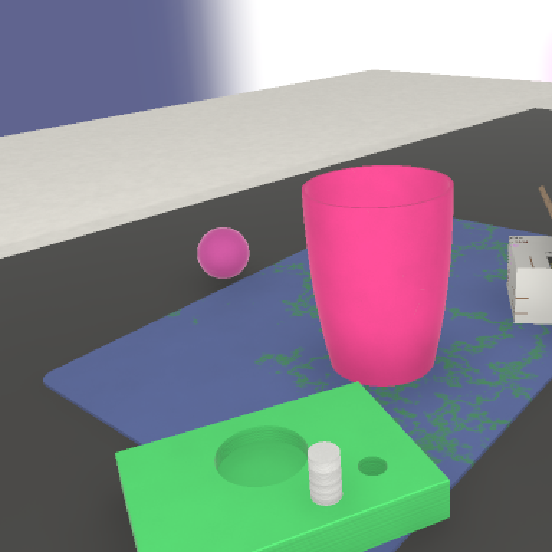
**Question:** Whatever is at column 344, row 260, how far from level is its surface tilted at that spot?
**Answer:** About 88°.

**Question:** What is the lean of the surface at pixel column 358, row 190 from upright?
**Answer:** About 1°.

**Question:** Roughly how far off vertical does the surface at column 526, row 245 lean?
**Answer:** About 90°.

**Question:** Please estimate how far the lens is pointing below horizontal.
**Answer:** About 24°.

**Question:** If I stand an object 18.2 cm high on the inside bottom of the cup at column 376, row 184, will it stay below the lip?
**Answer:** No.

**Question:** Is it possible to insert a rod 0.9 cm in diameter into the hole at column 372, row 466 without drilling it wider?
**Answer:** Yes.

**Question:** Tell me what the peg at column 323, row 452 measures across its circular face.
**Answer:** About 1.4 cm.

